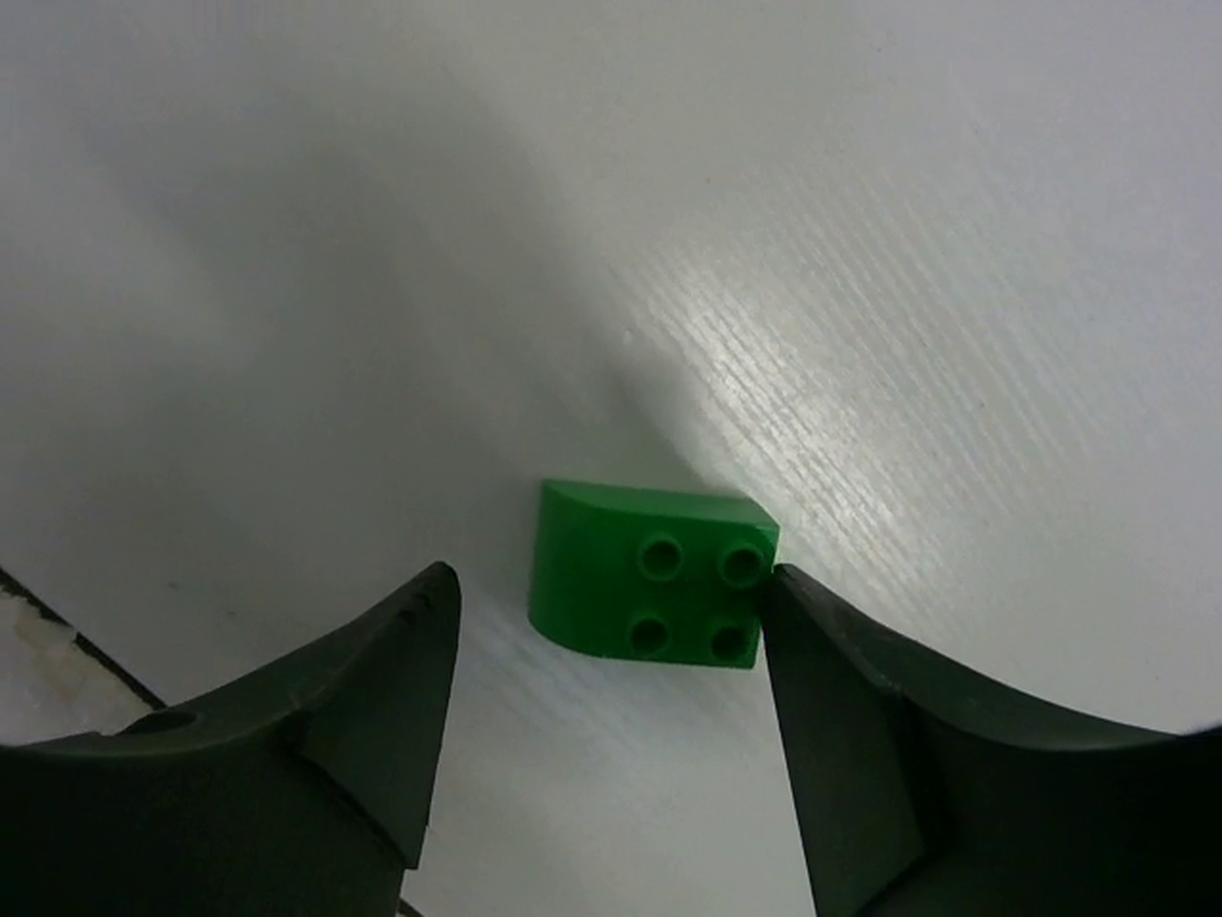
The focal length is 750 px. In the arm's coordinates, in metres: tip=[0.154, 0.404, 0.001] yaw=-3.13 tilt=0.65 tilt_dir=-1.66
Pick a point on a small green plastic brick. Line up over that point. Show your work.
Small green plastic brick: at (646, 574)
Spot straight below the gripper: (610, 581)
Offset right in the picture ≈ 0.006 m
Offset up in the picture ≈ 0.005 m
Picture right, in the arm's axes = (cos(yaw), sin(yaw)) = (cos(-3.13), sin(-3.13)) = (-1.000, -0.012)
Picture up, in the arm's axes = (-sin(yaw), cos(yaw)) = (0.012, -1.000)
Move = offset right × picture right + offset up × picture up = 0.006 × (-1.000, -0.012) + 0.005 × (0.012, -1.000) = (-0.006, -0.005) m
Target = tip + move = (0.154, 0.404) + (-0.006, -0.005) = (0.148, 0.399) m
Distance to move = √((-0.006)² + (-0.005)²) = 0.008 m
Lined up to begin with (within 0.02 m)? 0.008 < 0.02, so yes
